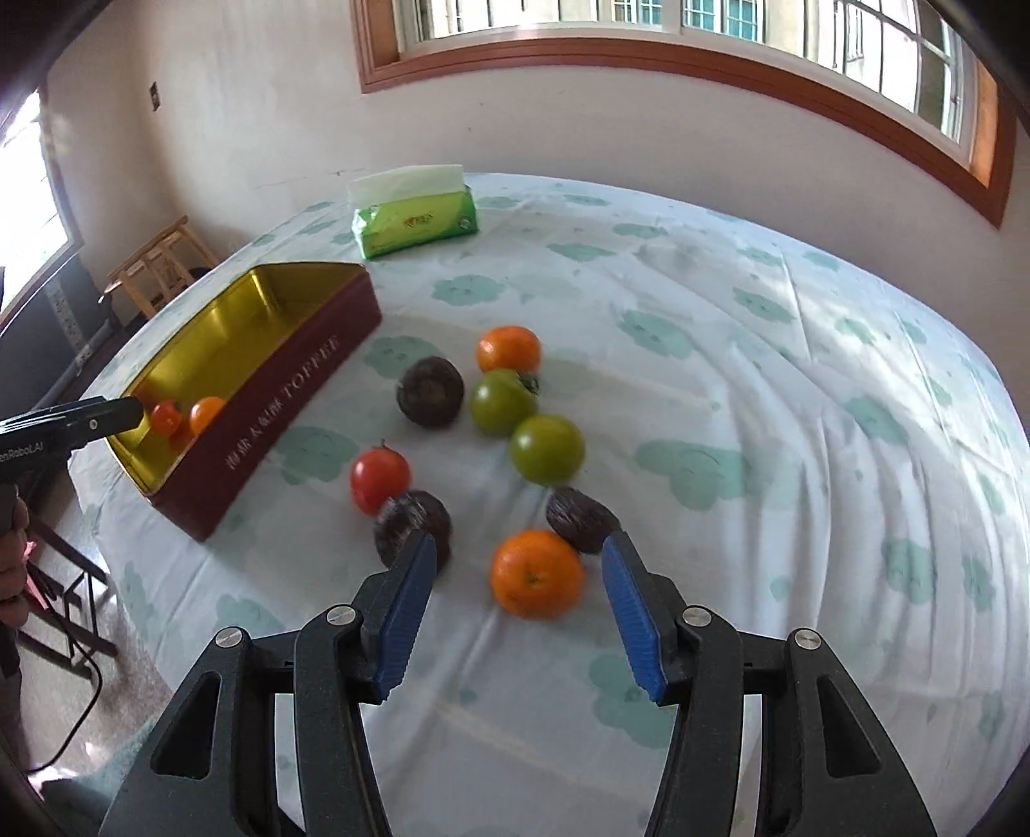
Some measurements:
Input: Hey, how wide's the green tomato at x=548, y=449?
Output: 0.036 m.
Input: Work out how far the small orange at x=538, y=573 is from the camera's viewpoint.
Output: 0.147 m.
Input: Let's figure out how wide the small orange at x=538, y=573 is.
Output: 0.038 m.
